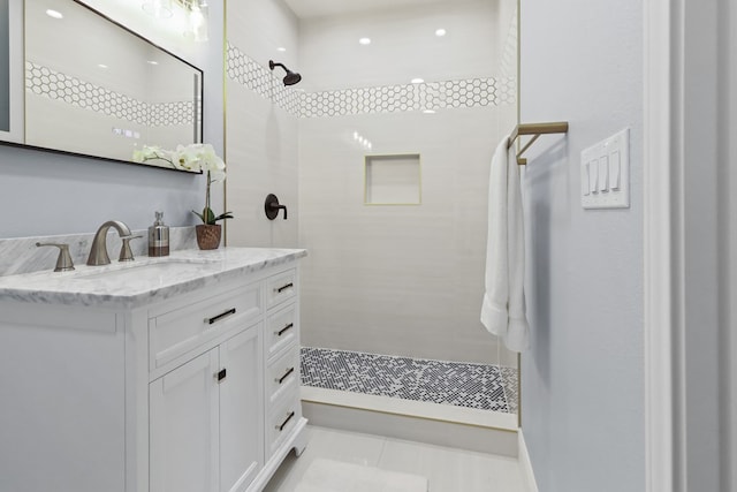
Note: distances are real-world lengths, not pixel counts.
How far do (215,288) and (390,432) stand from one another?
4.20ft

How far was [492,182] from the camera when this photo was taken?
128 cm

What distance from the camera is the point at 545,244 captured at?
1.21m

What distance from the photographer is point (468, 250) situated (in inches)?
104

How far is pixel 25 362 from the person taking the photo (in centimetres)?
93

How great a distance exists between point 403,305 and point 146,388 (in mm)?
2033

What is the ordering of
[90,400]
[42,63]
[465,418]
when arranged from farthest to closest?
[465,418]
[42,63]
[90,400]

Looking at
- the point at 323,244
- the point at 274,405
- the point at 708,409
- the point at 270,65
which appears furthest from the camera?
the point at 323,244

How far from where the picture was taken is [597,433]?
2.56 ft

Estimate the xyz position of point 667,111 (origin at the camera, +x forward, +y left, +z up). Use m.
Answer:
(0.46, -0.36, 0.16)

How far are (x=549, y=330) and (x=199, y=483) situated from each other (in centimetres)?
113

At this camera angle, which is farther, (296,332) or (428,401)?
(428,401)

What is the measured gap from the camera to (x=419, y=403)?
204cm

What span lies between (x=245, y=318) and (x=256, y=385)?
0.89ft

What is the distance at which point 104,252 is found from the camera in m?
1.29

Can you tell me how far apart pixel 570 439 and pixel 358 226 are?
2.06m

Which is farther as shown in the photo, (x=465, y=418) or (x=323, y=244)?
(x=323, y=244)

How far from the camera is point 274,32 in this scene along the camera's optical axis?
2.56 m

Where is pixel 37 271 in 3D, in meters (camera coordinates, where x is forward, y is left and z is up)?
(1.15, 0.99, -0.08)

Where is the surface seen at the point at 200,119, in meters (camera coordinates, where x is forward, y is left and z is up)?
(1.85, 0.81, 0.61)

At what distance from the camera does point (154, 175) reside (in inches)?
64.1

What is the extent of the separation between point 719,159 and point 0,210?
1.58 metres

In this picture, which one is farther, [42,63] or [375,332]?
[375,332]
